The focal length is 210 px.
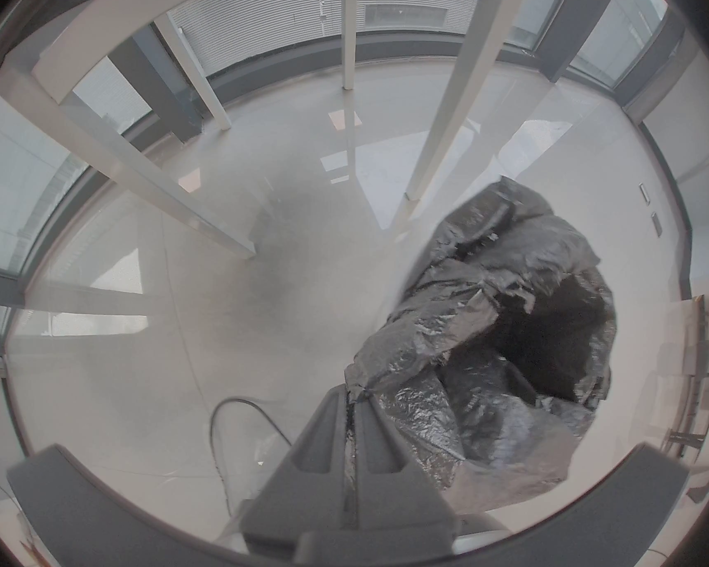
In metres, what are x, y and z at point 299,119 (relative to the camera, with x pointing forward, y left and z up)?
(0.418, 0.126, 0.389)

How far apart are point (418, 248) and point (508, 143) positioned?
1.394 feet

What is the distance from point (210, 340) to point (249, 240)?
204mm

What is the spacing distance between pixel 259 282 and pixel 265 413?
0.788 feet

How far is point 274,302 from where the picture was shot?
0.361 meters

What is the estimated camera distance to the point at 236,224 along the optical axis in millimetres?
379

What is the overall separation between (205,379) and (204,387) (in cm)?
1.8

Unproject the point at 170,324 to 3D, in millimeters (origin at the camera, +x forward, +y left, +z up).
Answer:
(345, 377, -88)

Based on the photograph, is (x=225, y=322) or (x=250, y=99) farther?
(x=250, y=99)

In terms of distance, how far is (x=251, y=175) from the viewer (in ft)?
1.295

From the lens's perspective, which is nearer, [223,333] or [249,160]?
[223,333]

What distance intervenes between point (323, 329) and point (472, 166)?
471 millimetres

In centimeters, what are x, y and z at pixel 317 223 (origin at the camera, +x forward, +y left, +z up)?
(38.3, 6.8, 11.1)

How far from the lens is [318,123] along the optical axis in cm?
41.7

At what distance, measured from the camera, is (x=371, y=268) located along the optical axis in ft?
1.227

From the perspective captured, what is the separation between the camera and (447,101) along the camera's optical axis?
7.26 inches

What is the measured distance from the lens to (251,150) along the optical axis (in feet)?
1.326

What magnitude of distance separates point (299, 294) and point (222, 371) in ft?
0.684

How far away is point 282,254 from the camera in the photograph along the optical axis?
0.374 m

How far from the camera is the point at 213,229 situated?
245 mm
